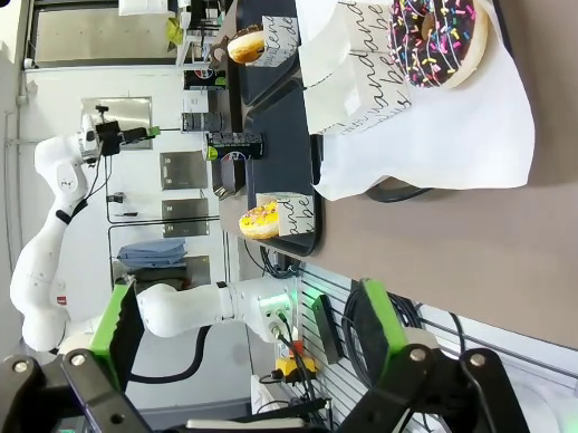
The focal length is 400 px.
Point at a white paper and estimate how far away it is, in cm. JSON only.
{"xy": [466, 136], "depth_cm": 26.5}
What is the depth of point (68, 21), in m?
3.64
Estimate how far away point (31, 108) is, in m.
3.56
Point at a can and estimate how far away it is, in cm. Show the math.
Location: (219, 145)
Endpoints: (204, 146), (262, 146)
Size in pixels = 262 − 204 = 58 px
True size ≈ 11.1 cm
Depth = focal length × true size / size in pixels = 400 × 11.1 / 58 = 76.6 cm
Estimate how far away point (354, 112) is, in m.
0.35
